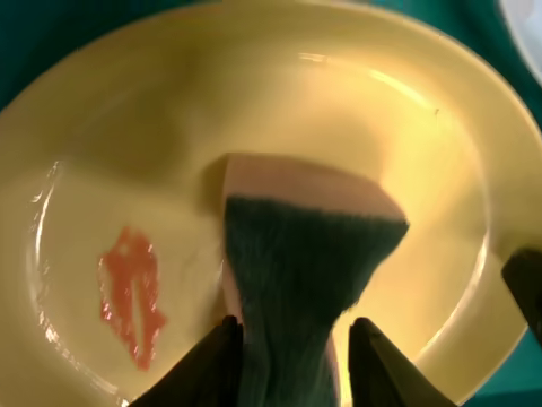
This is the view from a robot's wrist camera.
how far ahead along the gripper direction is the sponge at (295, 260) 0.8 centimeters.
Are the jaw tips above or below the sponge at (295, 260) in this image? Below.
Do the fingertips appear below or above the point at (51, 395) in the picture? Above.
